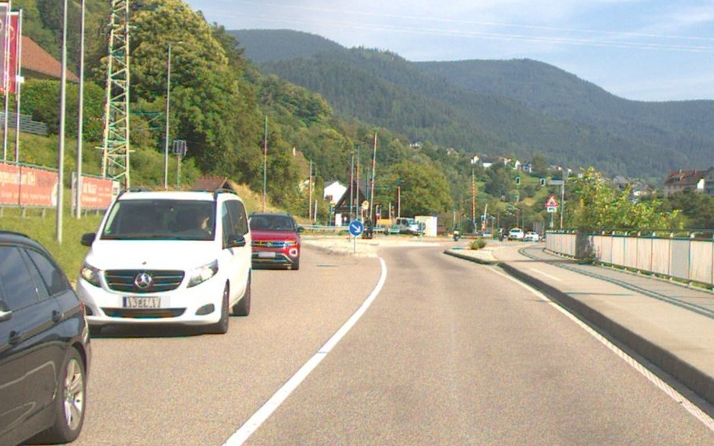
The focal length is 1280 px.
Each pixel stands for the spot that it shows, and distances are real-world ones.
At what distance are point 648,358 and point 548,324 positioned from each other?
479cm

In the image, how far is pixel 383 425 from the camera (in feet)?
31.2

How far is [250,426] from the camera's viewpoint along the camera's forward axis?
9485 mm

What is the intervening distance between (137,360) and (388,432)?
536cm

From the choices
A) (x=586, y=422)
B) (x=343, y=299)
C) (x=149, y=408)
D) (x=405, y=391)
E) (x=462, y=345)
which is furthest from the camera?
(x=343, y=299)

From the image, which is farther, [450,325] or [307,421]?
[450,325]

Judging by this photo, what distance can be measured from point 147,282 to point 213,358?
3230 millimetres

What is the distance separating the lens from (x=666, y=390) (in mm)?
11419

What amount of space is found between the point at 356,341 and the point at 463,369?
114 inches

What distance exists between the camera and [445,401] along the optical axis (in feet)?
35.5

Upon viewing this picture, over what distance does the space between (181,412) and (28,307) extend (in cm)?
275

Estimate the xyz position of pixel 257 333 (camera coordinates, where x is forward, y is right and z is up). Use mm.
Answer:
(16998, -1294, -1374)

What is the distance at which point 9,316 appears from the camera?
778 centimetres

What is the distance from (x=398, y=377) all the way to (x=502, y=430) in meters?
3.09

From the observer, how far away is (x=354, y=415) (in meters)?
9.97

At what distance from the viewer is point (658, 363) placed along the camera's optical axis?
45.0ft

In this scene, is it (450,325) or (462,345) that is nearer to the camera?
(462,345)

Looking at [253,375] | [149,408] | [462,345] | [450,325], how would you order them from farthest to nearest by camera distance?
[450,325] > [462,345] > [253,375] > [149,408]

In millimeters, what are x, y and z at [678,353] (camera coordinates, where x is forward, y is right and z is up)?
(13006, 3324, -1296)

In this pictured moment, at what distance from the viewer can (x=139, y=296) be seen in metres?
17.2

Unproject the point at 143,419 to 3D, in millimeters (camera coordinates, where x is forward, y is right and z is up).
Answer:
(9941, -1610, -1418)

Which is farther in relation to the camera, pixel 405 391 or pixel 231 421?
pixel 405 391

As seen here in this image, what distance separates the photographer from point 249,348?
15.1m
